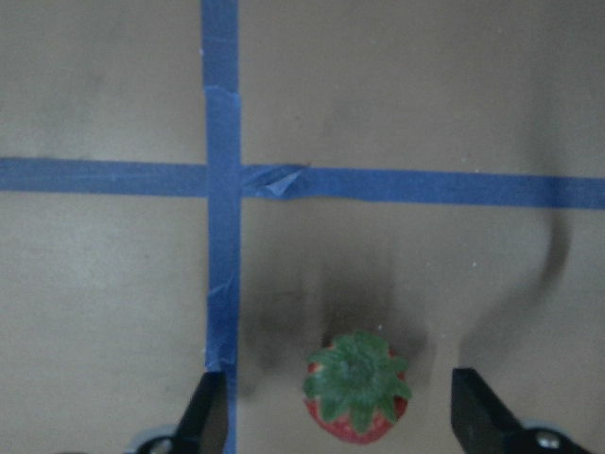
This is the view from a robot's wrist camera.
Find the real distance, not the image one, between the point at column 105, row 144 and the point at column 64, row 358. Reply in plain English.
The distance from the point at column 105, row 144 to the point at column 64, row 358 is 7.3 centimeters.
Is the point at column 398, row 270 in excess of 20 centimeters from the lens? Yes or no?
No
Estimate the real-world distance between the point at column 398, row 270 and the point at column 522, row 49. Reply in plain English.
Straight-line distance, the point at column 398, row 270 to the point at column 522, row 49: 7.4 centimeters.
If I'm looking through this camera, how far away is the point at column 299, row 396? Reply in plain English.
The point at column 299, row 396 appears at a camera distance of 15.3 centimeters.
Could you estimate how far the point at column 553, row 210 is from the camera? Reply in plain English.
Along the camera's viewing axis, the point at column 553, row 210 is 13.9 centimeters out.
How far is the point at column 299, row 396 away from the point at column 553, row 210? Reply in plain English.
The distance separating the point at column 299, row 396 and the point at column 553, row 210 is roughly 10.4 centimeters.
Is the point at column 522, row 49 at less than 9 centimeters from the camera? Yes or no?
No
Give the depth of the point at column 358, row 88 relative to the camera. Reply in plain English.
From where the picture was taken, the point at column 358, row 88 is about 12.7 centimeters away.
